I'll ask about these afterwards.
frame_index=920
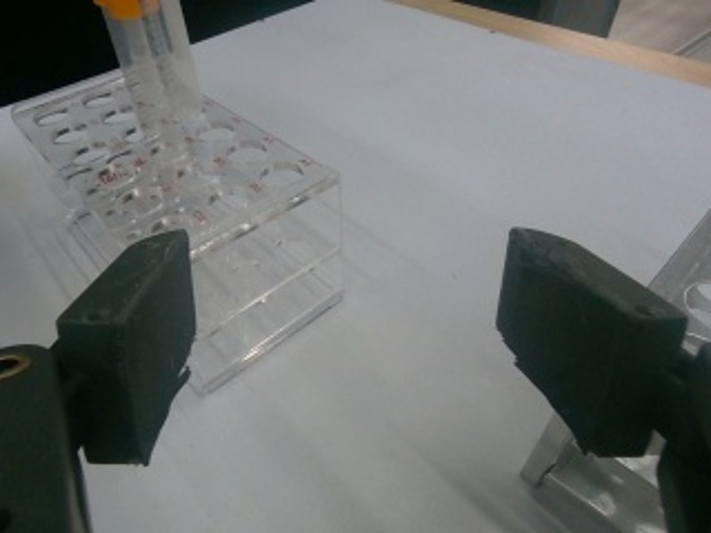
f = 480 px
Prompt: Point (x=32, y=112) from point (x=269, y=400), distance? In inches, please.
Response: About 7.3 inches.

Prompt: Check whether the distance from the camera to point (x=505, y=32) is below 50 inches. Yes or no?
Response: yes

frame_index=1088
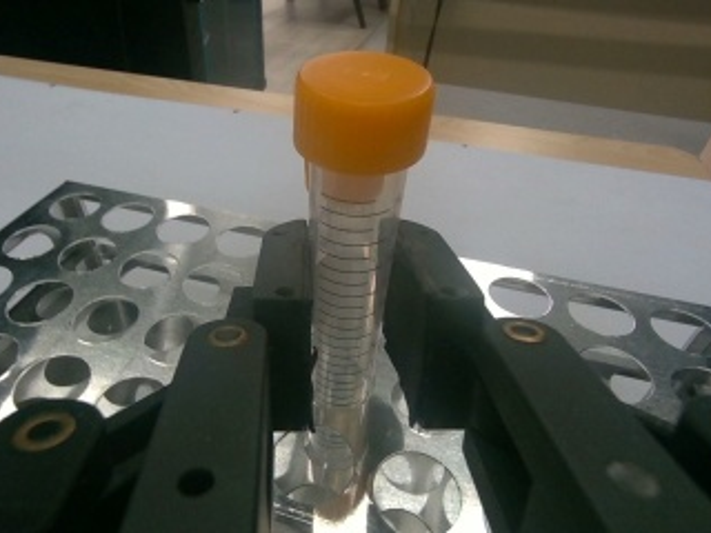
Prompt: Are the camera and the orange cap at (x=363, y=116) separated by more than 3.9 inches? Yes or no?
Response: no

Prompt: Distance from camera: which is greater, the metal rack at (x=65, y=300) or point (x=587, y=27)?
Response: That's point (x=587, y=27).

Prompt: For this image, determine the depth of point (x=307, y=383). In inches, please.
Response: Roughly 3.2 inches from the viewpoint.

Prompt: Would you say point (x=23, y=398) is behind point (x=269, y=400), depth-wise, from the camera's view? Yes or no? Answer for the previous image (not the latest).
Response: no

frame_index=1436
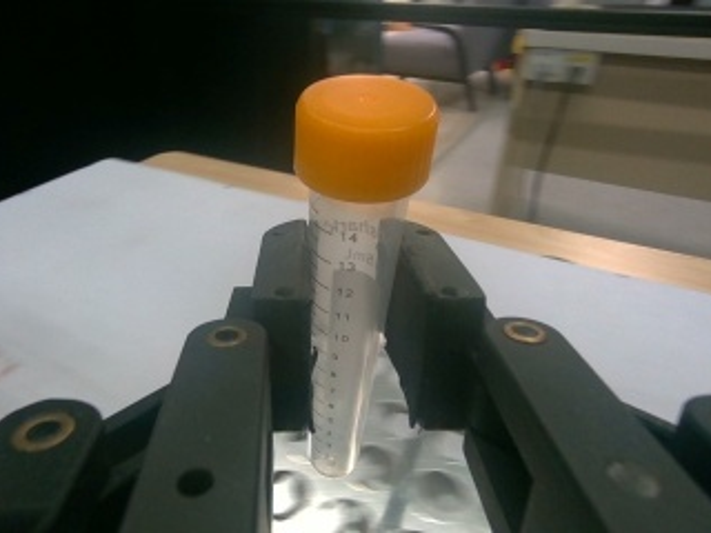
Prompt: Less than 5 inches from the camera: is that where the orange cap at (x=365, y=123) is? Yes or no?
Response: yes

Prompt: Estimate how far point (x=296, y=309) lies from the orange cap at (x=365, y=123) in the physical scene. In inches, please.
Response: roughly 1.2 inches

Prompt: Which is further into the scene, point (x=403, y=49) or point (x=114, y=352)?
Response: Point (x=403, y=49) is deeper.

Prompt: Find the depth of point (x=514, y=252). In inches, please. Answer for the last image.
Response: Close to 17.2 inches.

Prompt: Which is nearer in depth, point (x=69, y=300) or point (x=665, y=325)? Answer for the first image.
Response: Pretty sure it's point (x=665, y=325).

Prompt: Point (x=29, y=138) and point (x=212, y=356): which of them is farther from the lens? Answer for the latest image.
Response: Point (x=29, y=138).

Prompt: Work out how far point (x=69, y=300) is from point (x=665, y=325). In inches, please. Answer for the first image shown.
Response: I'd say 9.6 inches.

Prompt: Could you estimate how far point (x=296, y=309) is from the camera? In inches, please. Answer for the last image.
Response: About 3.0 inches.

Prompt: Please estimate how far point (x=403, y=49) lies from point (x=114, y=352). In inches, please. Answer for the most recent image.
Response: Estimated: 131.8 inches.

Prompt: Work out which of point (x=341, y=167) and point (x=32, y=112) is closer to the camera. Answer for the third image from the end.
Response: Point (x=32, y=112).

